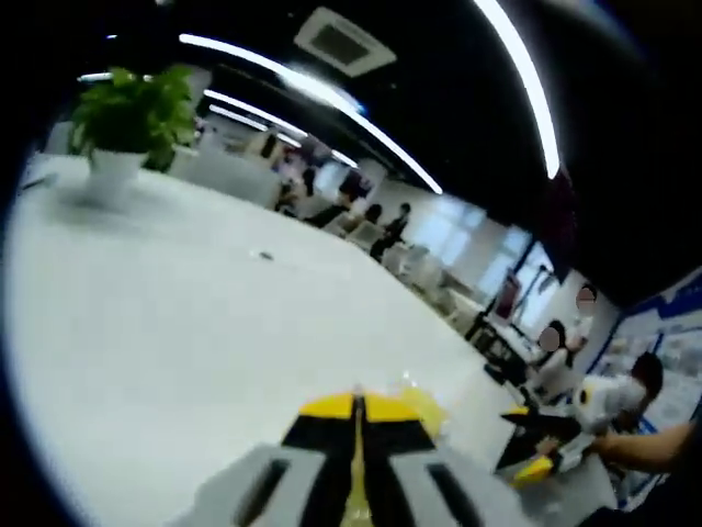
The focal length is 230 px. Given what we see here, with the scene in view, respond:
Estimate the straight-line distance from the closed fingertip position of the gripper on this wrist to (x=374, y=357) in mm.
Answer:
266

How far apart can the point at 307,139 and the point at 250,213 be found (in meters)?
2.638

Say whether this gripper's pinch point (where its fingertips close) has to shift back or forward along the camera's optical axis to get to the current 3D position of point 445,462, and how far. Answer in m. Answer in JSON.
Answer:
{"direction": "back", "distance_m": 0.076}

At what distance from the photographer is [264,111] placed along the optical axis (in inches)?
153.09

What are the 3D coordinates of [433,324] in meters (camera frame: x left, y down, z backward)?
(-0.248, 0.133, -0.752)

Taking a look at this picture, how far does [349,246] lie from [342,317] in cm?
78.7

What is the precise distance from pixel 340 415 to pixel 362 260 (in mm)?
975

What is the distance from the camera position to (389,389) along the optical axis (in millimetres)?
319

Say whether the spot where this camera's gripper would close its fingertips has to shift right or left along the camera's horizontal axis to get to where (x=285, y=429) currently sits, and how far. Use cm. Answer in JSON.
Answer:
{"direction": "left", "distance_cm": 6.8}

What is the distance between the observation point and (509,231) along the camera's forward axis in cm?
396.7

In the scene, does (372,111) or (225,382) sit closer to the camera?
(225,382)

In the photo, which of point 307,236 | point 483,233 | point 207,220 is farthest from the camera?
point 483,233

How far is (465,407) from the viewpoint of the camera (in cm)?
36.6

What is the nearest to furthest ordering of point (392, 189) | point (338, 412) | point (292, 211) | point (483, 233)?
point (338, 412) < point (292, 211) < point (483, 233) < point (392, 189)

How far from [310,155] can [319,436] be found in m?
3.381

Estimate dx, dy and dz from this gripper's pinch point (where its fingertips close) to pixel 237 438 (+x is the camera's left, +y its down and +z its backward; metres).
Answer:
(0.101, 0.078, -0.016)

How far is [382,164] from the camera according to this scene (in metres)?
5.520

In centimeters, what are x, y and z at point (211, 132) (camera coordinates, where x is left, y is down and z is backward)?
(319.2, -325.6, -327.3)

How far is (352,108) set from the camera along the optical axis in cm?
319.7

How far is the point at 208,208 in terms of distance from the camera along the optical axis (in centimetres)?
56.1

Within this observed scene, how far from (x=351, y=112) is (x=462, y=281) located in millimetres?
3909

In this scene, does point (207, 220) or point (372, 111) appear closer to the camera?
point (207, 220)

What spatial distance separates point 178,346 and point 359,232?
2867 mm

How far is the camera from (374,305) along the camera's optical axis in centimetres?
60.7

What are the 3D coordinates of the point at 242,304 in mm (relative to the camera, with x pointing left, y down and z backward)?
(174, 28, -307)

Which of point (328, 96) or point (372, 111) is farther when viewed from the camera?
point (372, 111)

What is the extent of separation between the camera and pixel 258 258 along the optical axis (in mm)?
467
